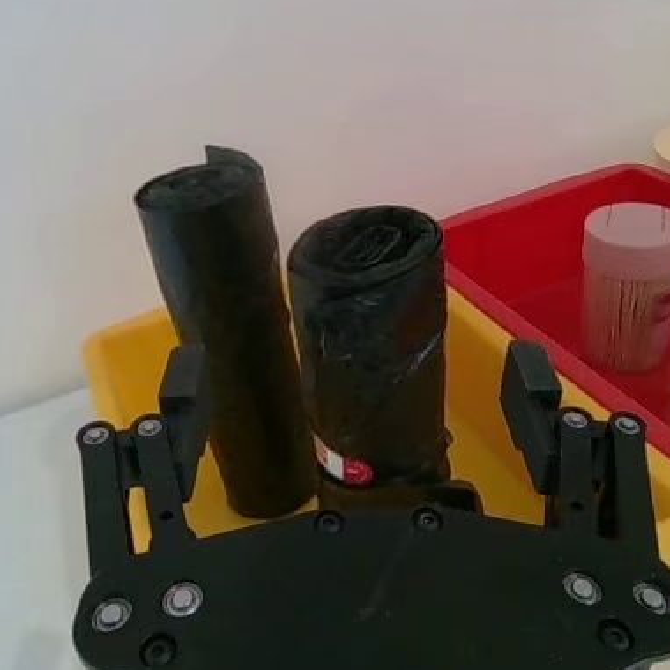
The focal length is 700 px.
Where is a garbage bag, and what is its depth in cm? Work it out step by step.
Pixel: (369, 341)
Edges: (302, 375), (445, 354)
Apparent span = sqrt((445 - 302)^2 + (375 - 354)^2) = 145 px
Actual span: about 4.4 cm
Depth = focal length * actual span / apparent span = 700 * 4.4 / 145 = 21.2 cm
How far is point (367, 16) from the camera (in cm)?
42.1
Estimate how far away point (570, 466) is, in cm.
14.2
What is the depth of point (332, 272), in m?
0.191
